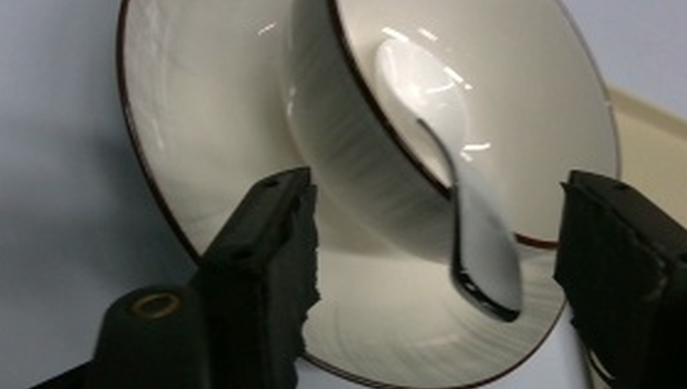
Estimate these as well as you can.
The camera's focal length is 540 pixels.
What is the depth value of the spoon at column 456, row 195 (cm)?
Roughly 10.8 centimeters.
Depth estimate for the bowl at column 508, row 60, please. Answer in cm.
The depth is 18.6 centimeters.
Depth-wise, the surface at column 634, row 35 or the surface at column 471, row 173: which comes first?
The surface at column 471, row 173 is nearer.
